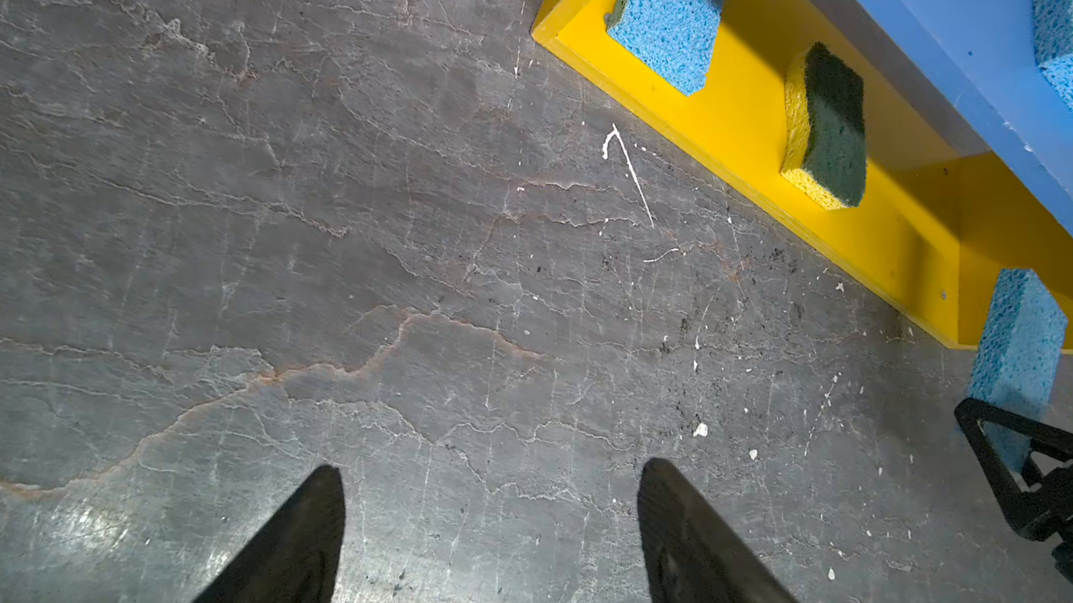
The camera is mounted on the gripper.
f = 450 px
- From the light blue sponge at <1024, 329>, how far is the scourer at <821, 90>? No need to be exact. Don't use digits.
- eight inches
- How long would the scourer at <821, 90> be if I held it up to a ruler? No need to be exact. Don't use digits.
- five inches
